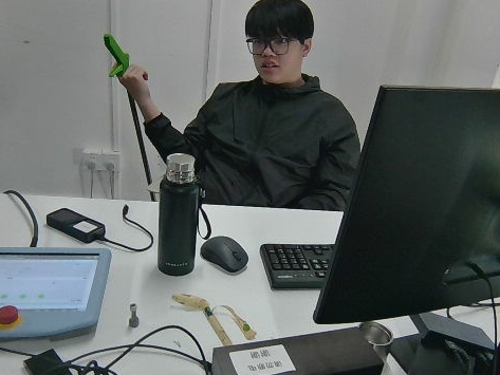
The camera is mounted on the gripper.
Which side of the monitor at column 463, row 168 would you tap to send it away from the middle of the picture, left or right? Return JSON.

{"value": "left"}

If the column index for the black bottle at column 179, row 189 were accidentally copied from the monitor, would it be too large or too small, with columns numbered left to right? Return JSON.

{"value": "too large"}

